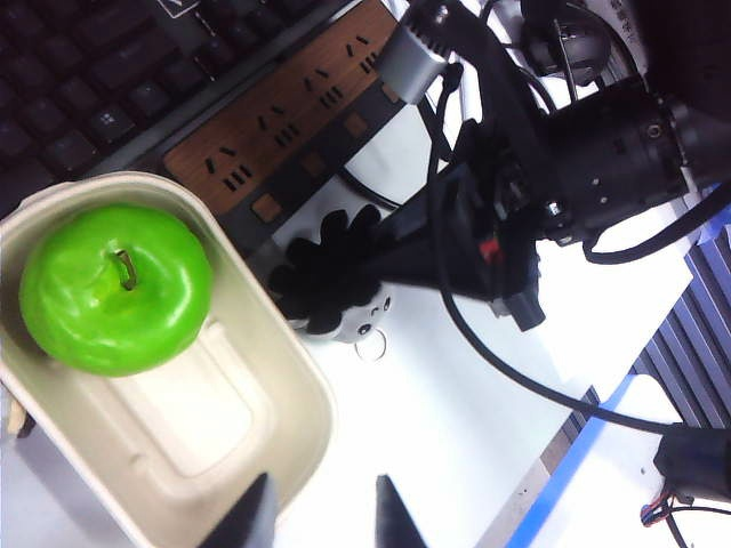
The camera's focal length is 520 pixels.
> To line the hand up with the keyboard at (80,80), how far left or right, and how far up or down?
13.4 cm to the left; 4.0 cm up
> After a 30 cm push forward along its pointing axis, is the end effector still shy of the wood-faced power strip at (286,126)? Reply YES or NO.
NO
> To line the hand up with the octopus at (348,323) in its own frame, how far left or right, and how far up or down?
0.8 cm to the left; 8.9 cm down
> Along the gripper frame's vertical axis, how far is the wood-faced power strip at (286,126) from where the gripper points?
0.7 cm up
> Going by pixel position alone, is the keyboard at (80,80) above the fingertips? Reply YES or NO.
YES
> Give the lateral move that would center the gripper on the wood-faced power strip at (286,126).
4.7 cm to the left
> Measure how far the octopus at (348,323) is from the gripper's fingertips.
20.2 cm
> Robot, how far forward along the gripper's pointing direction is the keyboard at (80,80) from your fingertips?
19.9 cm
